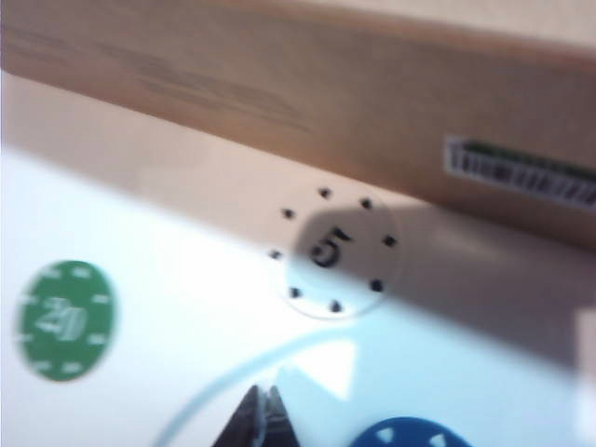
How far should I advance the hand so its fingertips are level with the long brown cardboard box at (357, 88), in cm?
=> 1.1 cm
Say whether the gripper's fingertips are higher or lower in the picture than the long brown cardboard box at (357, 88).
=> lower
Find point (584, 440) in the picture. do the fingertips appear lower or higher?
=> higher
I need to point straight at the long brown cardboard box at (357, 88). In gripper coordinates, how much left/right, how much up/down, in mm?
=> right by 18 mm, then up by 63 mm
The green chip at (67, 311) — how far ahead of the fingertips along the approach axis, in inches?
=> 1.6 in
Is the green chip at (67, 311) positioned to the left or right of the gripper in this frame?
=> left
